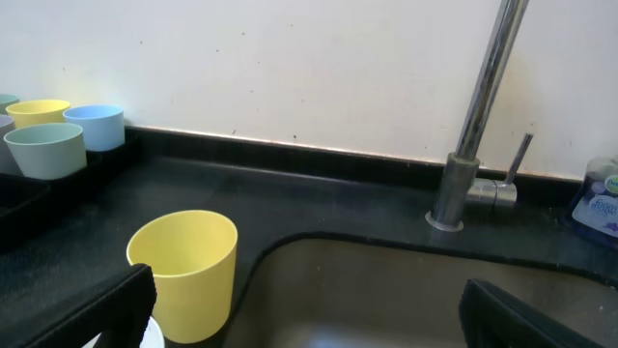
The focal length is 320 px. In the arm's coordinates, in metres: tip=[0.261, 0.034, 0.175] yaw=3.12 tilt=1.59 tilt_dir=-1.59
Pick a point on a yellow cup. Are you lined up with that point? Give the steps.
Yellow cup: at (183, 243)
Spot straight below the gripper: below the picture
Error right in the picture ≈ -0.105 m
Error up in the picture ≈ 0.140 m
Picture right, in the arm's axes = (cos(yaw), sin(yaw)) = (cos(3.12), sin(3.12)) = (-1.000, 0.022)
Picture up, in the arm's axes = (-sin(yaw), cos(yaw)) = (-0.022, -1.000)
Move = error right · picture right + error up · picture up = -0.105 · (-1.000, 0.022) + 0.140 · (-0.022, -1.000) = (0.102, -0.142) m
New position = tip + move = (0.261, 0.034) + (0.102, -0.142) = (0.363, -0.108) m
Distance to move = √(0.102² + (-0.142)²) = 0.175 m
Lined up (within 0.02 m)? 0.175 ≥ 0.02, so no
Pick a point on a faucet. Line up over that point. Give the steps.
Faucet: at (464, 188)
Spot straight below the gripper: below the picture
Error right in the picture ≈ 0.190 m
Error up in the picture ≈ 0.263 m
Picture right, in the arm's axes = (cos(yaw), sin(yaw)) = (cos(3.12), sin(3.12)) = (-1.000, 0.022)
Picture up, in the arm's axes = (-sin(yaw), cos(yaw)) = (-0.022, -1.000)
Move = error right · picture right + error up · picture up = 0.190 · (-1.000, 0.022) + 0.263 · (-0.022, -1.000) = (-0.196, -0.259) m
New position = tip + move = (0.261, 0.034) + (-0.196, -0.259) = (0.065, -0.225) m
Distance to move = √((-0.196)² + (-0.259)²) = 0.325 m
Lined up before moving (within 0.02 m)? 0.325 ≥ 0.02, so no
